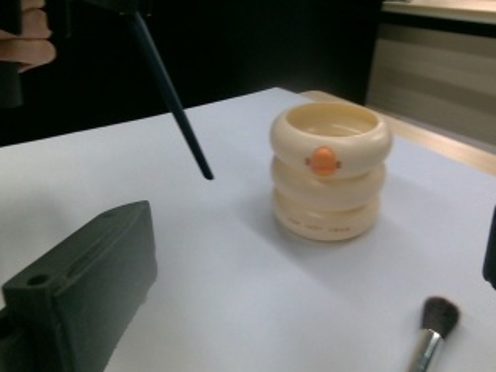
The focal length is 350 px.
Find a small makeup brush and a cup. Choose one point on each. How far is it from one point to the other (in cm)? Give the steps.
Small makeup brush: pixel (431, 334), depth ≈ 21.6 cm
Cup: pixel (331, 169), depth ≈ 25.3 cm
Gap across the image ≈ 12.2 cm
Depth gap = 25.3 - 21.6 = 3.7 cm
Distance = √(gap across the image² + depth gap²) = √(12.2² + 3.7²) = 12.7 cm
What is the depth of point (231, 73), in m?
1.033
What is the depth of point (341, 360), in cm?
21.4
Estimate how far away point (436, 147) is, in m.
0.511
